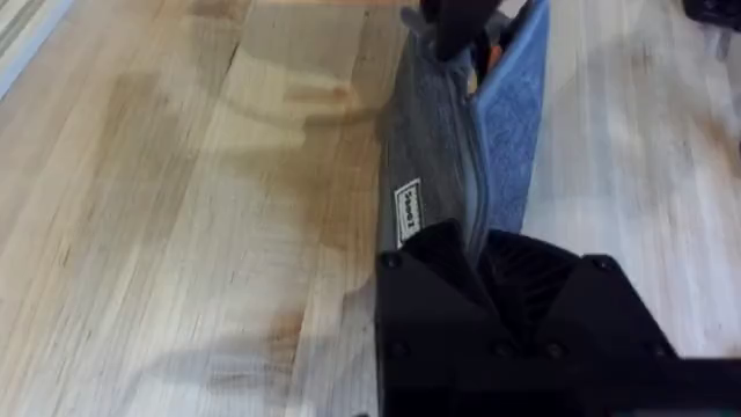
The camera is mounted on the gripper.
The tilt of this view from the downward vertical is 24 degrees.
